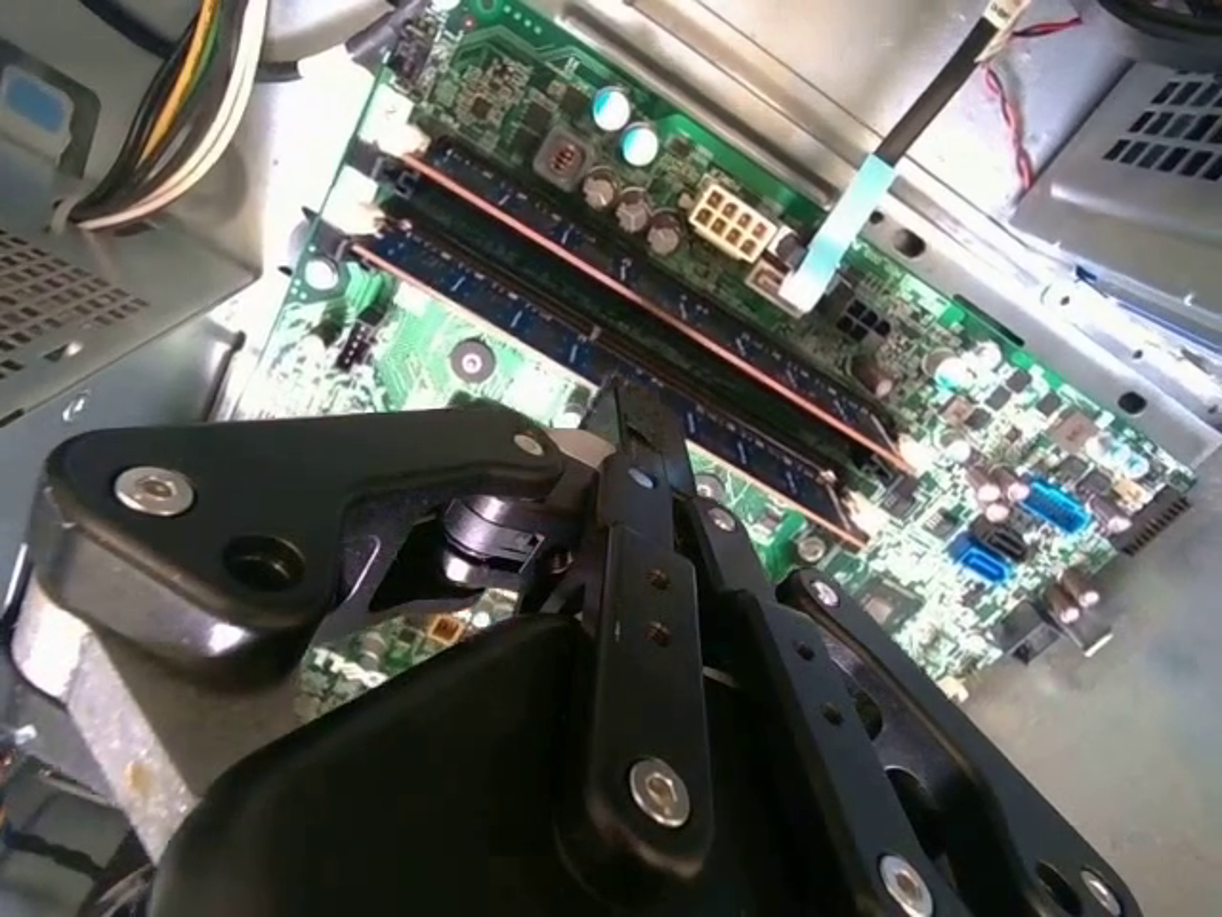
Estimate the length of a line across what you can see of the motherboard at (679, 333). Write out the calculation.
Physical size ≈ 24.5 cm
Edges: (333, 190), (1158, 532)
Size in pixels = √((1158 − 333)² + (532 − 190)²) = 893 px
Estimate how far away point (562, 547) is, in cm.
11.3
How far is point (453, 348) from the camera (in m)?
0.201
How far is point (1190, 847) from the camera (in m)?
0.174
